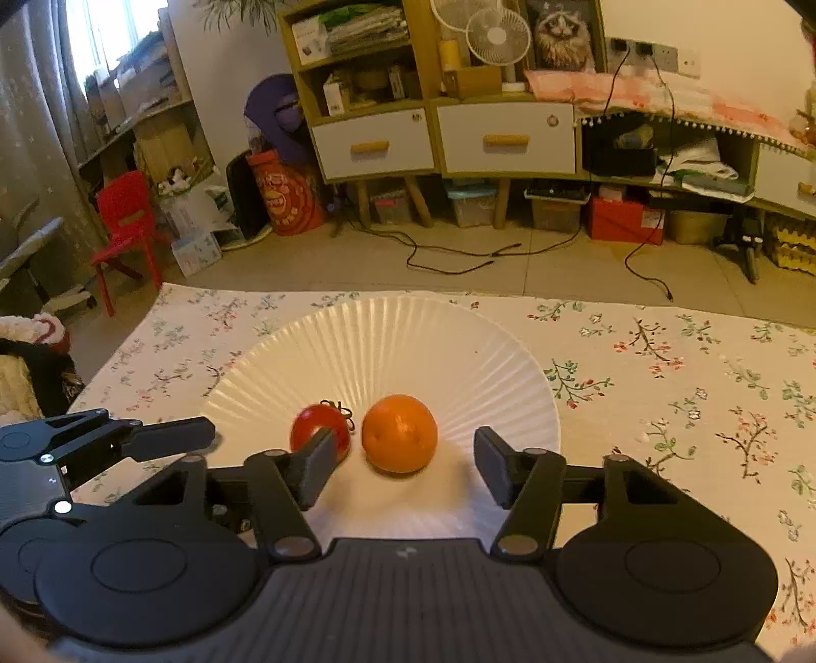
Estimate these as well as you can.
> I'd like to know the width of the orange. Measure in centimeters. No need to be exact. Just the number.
4
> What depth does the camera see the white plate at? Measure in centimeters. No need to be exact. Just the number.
26
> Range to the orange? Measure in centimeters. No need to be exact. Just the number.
18
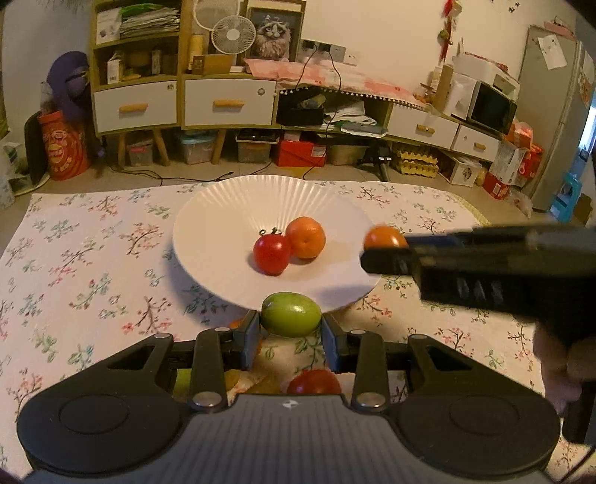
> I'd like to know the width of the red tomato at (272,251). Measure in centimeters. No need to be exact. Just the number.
4
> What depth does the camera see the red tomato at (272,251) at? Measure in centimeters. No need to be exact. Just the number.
25
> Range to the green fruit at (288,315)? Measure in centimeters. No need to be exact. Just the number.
14
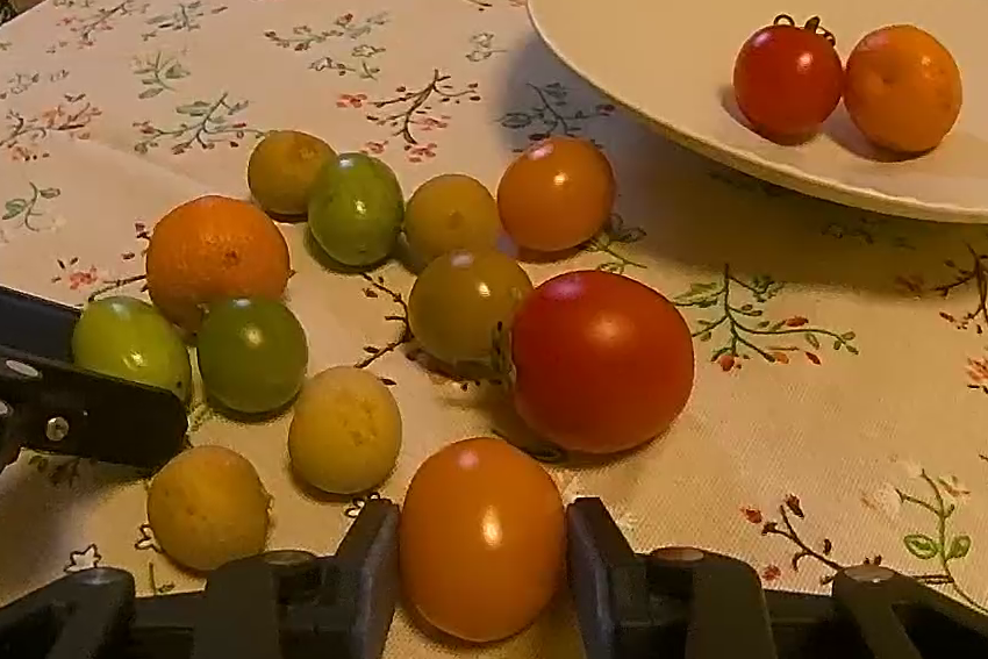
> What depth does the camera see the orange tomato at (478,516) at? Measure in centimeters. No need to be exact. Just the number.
13
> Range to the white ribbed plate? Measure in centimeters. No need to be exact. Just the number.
30
